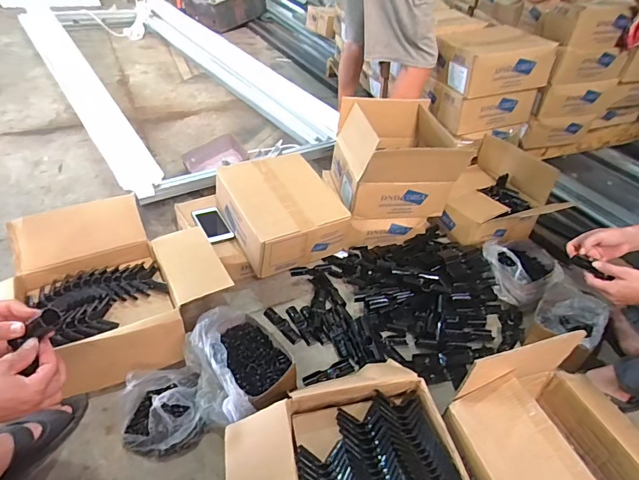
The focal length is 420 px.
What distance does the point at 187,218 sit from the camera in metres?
1.211

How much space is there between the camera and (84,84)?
1.805m

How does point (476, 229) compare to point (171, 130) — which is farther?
point (171, 130)

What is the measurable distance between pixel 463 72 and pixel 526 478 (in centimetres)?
110.7

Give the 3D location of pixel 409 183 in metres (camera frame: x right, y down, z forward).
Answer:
(0.260, -0.163, 1.222)

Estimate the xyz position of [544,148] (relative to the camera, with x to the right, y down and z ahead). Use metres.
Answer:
(0.875, -0.357, 1.644)

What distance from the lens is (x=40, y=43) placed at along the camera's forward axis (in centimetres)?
221.4

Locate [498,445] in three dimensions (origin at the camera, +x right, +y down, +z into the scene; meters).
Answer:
(0.315, 0.362, 0.744)

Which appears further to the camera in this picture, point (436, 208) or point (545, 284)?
point (436, 208)

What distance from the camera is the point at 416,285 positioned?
116.0 cm

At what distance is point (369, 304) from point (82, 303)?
2.284ft

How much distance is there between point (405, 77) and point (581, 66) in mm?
601

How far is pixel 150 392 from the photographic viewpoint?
0.906 m

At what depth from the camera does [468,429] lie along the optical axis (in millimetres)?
773

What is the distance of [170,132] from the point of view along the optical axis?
72.17 inches

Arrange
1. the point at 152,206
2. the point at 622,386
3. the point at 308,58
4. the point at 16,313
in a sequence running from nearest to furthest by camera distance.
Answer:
the point at 16,313, the point at 622,386, the point at 152,206, the point at 308,58

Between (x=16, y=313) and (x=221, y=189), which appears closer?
(x=16, y=313)

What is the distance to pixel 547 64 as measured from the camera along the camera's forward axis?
4.352 ft

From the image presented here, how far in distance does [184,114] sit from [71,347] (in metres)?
1.389

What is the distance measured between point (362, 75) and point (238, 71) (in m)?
0.782

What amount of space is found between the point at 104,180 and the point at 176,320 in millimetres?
871

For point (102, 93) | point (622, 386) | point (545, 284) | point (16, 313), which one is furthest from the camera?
point (102, 93)

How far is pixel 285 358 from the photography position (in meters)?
0.950
